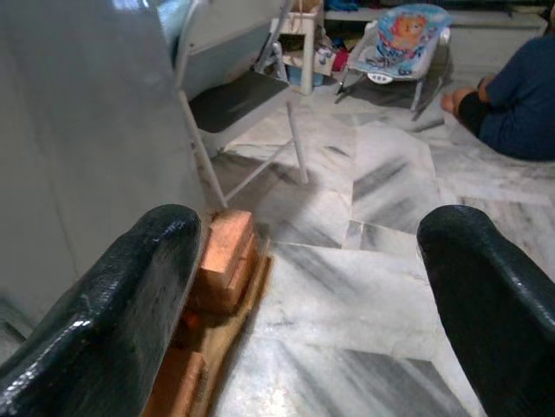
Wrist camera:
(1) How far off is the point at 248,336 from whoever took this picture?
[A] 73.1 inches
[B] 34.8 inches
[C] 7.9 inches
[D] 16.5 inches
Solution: [B] 34.8 inches
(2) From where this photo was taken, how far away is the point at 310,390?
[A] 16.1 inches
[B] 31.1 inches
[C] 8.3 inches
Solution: [B] 31.1 inches
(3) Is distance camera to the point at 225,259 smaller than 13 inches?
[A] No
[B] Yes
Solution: [A] No
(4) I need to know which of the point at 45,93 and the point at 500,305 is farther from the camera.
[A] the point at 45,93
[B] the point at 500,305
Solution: [A] the point at 45,93
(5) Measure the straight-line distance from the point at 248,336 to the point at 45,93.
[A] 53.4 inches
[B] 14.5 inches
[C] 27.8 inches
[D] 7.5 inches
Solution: [C] 27.8 inches
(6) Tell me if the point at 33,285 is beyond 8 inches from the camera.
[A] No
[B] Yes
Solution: [B] Yes
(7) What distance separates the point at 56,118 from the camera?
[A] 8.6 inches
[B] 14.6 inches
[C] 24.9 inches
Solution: [B] 14.6 inches
